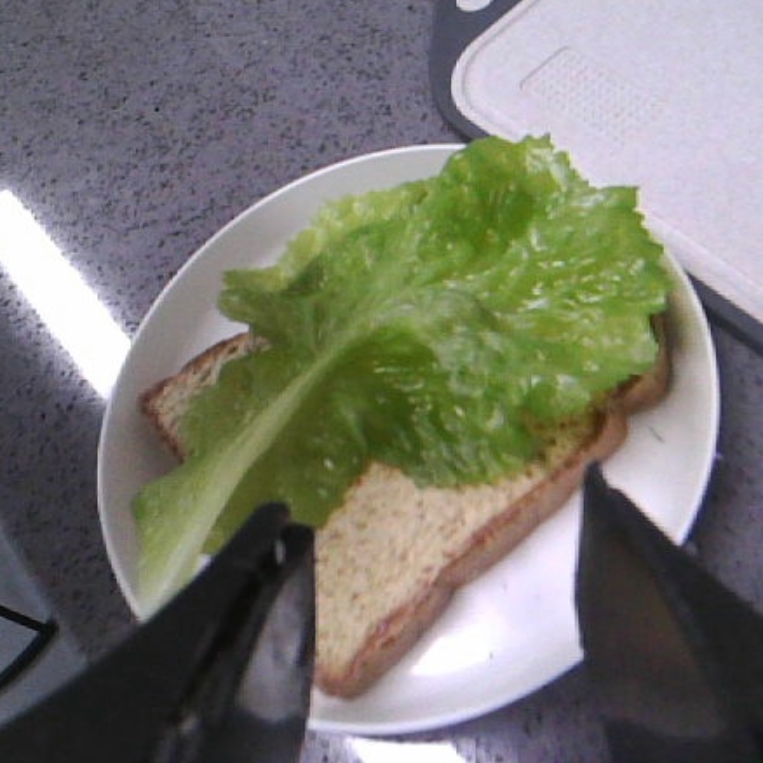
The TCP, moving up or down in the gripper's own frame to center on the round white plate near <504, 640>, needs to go 0.083 m down.
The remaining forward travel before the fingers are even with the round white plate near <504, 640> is 0.082 m.
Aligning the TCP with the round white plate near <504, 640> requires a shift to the right.
